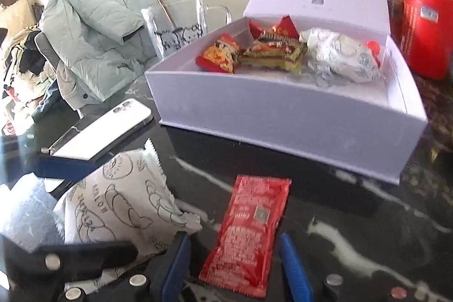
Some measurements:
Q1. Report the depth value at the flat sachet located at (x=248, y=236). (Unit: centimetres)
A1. 13.0 cm

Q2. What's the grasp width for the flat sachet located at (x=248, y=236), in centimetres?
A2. 3.4 cm

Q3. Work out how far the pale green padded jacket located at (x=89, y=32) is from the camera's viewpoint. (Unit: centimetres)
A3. 55.2 cm

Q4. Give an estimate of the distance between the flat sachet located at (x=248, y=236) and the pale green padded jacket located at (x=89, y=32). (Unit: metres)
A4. 0.862 m

